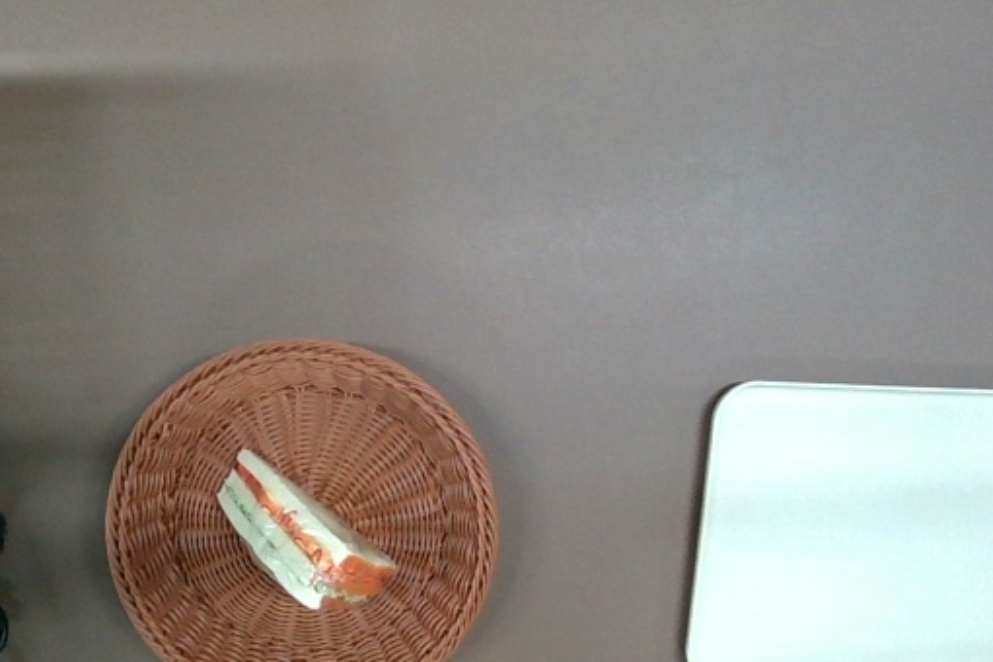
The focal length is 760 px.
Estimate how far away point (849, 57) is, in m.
0.572
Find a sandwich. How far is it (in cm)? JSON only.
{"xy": [306, 532], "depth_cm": 51.6}
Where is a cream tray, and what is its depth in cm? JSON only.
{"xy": [869, 532], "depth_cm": 63.7}
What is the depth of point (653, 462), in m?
0.623
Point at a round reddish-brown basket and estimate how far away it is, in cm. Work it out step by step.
Location: (189, 624)
Edges: (106, 529), (497, 529)
Span in pixels = 497 - 106 = 391 px
Physical span ≈ 29.3 cm
Depth = focal length * physical span / span in pixels = 760 * 29.3 / 391 = 57.0 cm
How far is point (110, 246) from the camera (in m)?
0.579
